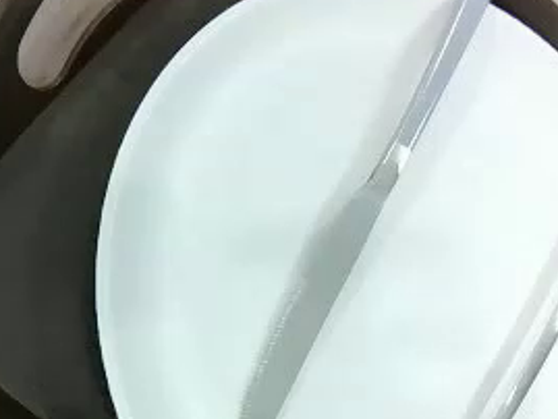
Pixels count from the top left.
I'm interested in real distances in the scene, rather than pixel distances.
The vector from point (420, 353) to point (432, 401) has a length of 0.7 in.
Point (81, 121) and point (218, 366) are 3.8 in apart.
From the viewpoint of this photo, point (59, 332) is 9.2 in away.
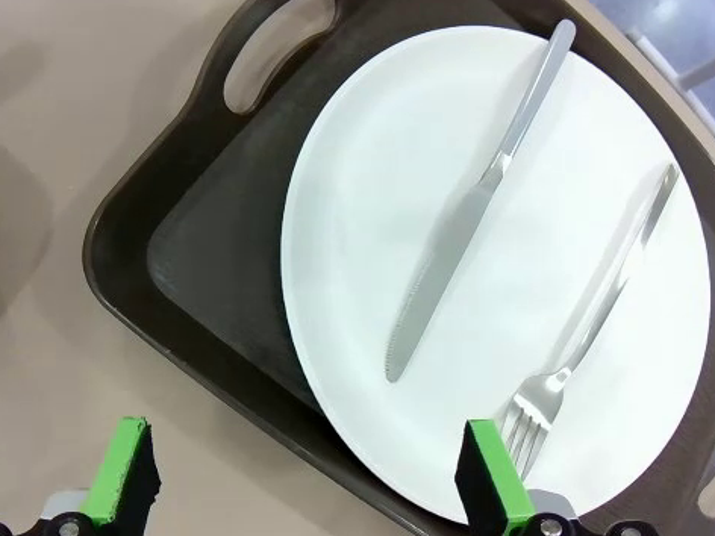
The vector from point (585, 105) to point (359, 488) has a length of 9.4 in.
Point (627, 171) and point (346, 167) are 6.8 in apart.
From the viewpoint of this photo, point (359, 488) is 8.7 in away.
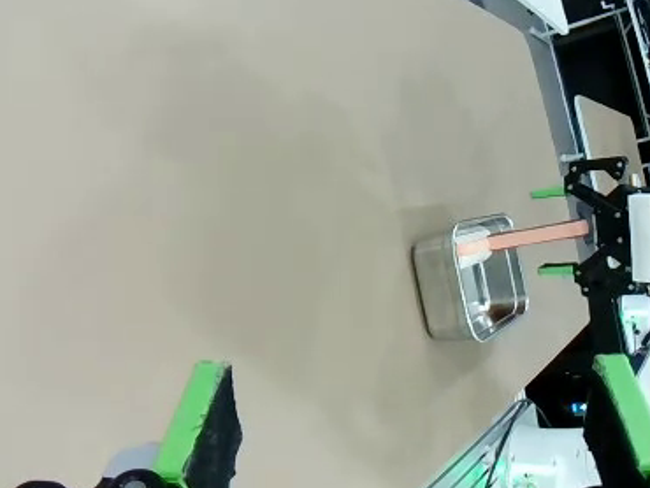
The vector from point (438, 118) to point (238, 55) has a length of 13.5 in.
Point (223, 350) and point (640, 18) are 170.9 in apart.
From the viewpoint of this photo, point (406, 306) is 24.7 in away.
